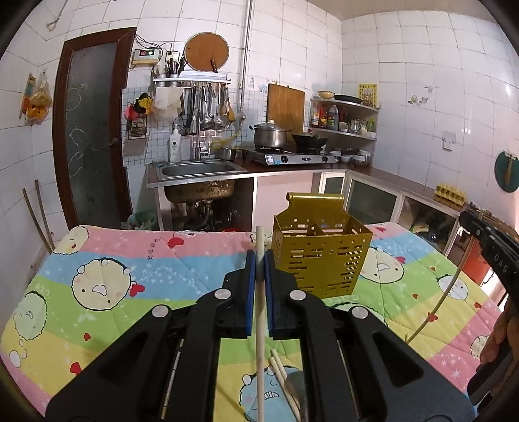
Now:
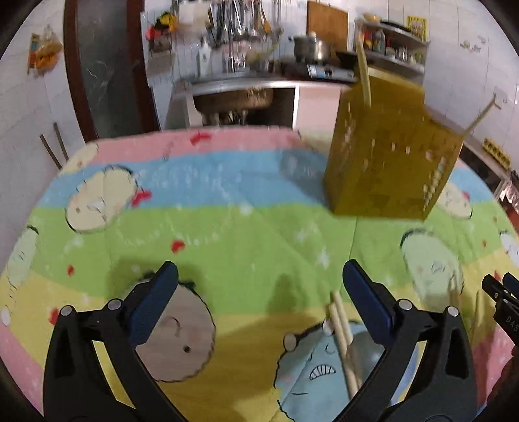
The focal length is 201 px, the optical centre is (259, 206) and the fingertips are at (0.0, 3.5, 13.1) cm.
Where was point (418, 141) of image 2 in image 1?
[328, 247]
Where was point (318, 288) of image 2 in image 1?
[263, 348]
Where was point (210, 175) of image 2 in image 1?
[185, 275]
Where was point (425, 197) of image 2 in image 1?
[346, 280]
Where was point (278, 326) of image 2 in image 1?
[238, 370]
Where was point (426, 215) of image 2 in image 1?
[351, 290]
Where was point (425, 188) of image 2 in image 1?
[342, 275]
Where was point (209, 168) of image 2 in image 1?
[184, 268]
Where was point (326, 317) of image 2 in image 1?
[269, 365]
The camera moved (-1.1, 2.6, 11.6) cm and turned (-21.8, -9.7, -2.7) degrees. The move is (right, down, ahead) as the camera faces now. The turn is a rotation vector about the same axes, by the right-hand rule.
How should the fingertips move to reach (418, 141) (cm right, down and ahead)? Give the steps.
Match in image 1: (328, 247)
Lens distortion: too large to triangulate
Depth by eye: about 14.3 cm
Right of the camera: about 15.6 cm
Down from the camera: about -6.4 cm
From the fingertips = (right, down, depth) - fingertips = (15.6, -6.4, 14.3) - (0.0, 3.5, 13.1) = (15.6, -9.9, 1.2) cm
Between the fingers? no
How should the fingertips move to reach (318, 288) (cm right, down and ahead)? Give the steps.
Match in image 1: (263, 348)
Lens distortion: too large to triangulate
Depth by eye: about 15.7 cm
Right of the camera: about 5.1 cm
Down from the camera: about 7.0 cm
From the fingertips = (right, down, depth) - fingertips = (5.1, 7.0, 15.7) - (0.0, 3.5, 13.1) = (5.1, 3.5, 2.6) cm
Between the fingers? no
